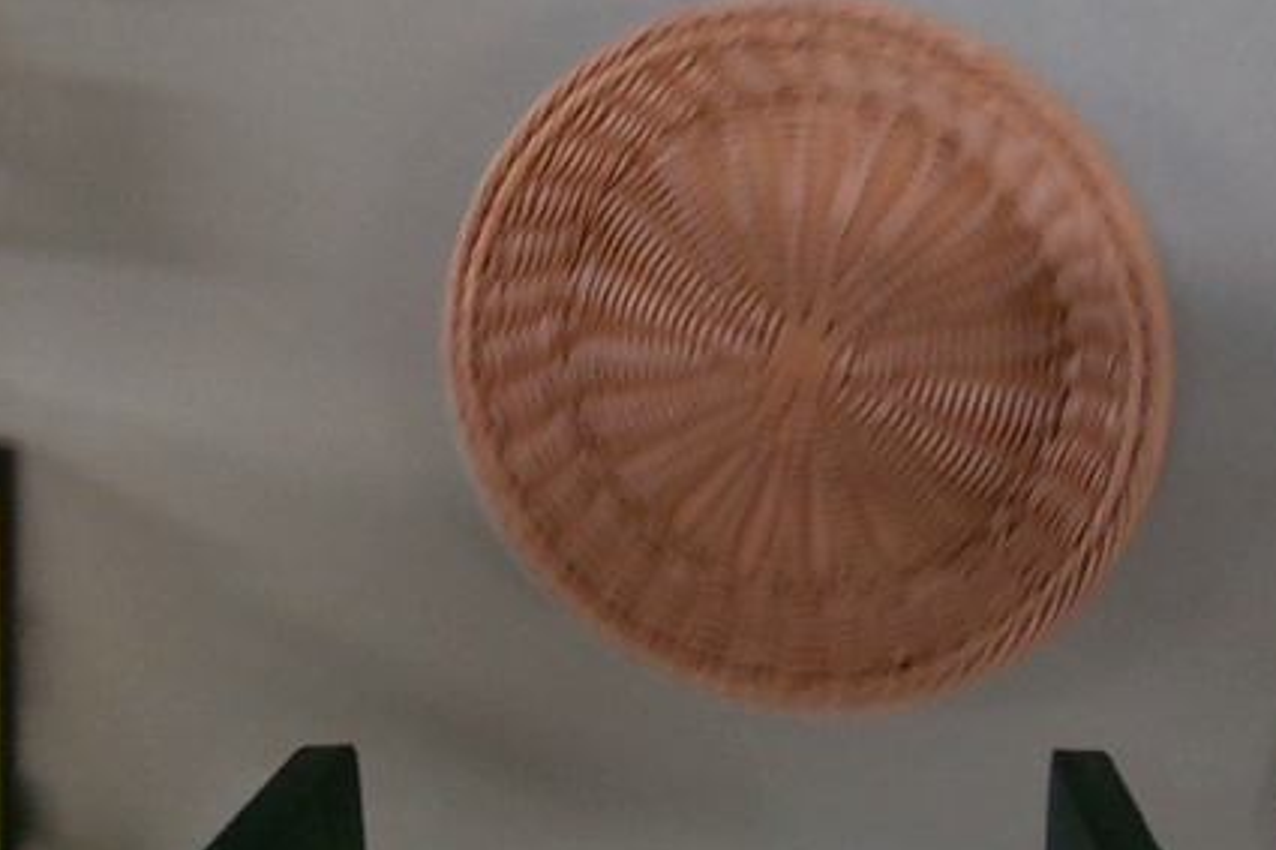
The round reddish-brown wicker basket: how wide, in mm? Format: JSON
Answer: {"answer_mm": 287}
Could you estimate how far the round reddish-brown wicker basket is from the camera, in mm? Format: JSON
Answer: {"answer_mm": 499}
